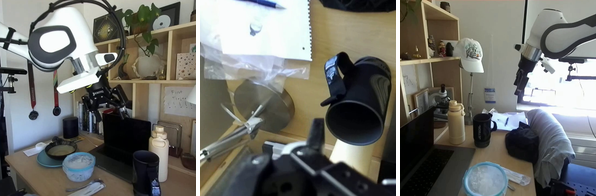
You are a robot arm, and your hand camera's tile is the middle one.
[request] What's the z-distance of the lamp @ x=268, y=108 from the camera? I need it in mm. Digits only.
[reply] 700
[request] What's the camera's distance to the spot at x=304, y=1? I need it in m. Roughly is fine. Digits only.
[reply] 0.51
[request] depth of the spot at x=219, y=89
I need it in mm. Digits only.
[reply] 1186
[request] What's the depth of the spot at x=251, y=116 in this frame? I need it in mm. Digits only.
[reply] 677
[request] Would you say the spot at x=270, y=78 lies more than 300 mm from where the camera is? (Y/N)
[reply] Y
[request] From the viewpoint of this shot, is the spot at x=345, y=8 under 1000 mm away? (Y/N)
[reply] Y
